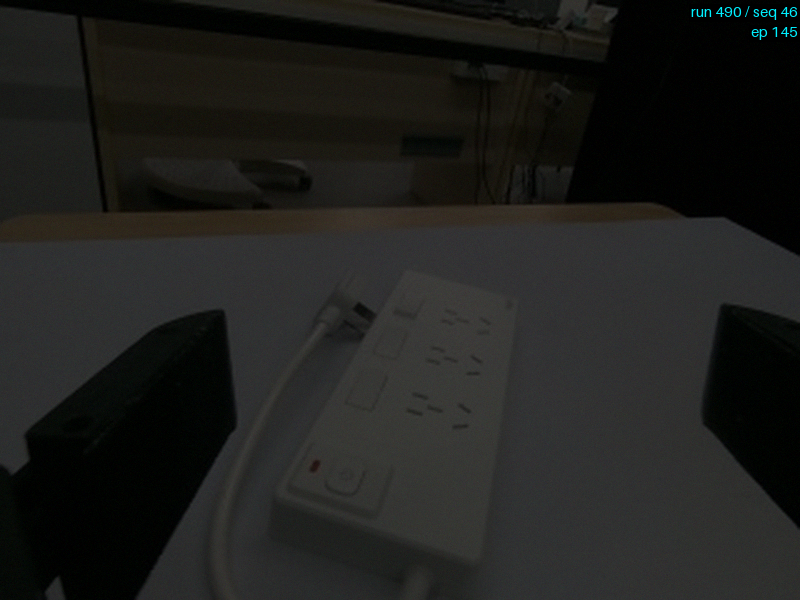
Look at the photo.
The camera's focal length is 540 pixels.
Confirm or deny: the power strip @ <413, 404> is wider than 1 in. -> Yep
